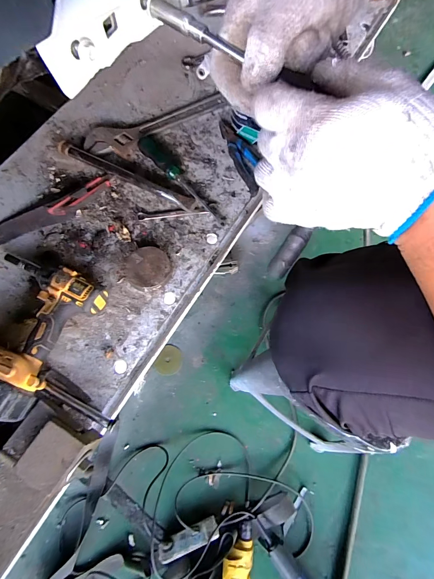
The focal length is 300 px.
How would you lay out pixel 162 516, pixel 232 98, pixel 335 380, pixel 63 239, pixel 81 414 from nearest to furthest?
1. pixel 335 380
2. pixel 232 98
3. pixel 81 414
4. pixel 63 239
5. pixel 162 516

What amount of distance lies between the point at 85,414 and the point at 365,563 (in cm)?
92.1

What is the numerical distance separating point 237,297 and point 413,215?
36.41 inches

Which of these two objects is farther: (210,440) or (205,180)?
(210,440)

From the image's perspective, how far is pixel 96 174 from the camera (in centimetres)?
64.1

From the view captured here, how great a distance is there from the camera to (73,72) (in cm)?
23.8

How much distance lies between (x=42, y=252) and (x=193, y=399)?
653mm

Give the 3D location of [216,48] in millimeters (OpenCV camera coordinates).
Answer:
(-1, -198, 248)

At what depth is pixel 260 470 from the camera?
0.924 metres

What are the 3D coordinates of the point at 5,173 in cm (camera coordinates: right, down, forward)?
(-44.7, -24.5, 64.1)

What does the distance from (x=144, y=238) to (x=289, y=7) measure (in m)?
0.444

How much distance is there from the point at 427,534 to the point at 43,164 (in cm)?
142.1

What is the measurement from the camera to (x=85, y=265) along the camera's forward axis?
0.582 meters

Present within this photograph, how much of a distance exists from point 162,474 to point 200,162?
2.885ft

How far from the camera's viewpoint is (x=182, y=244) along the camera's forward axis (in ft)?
1.951

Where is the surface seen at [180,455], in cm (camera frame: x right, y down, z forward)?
(-11.3, 51.0, 93.1)

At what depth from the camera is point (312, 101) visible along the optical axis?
19.2 cm

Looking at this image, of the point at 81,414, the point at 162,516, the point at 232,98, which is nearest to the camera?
the point at 232,98

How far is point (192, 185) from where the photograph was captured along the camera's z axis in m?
0.636

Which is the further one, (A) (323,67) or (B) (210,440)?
(B) (210,440)

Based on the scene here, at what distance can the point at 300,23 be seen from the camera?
8.58 inches

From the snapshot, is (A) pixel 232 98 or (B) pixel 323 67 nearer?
(B) pixel 323 67

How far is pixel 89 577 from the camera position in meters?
0.832
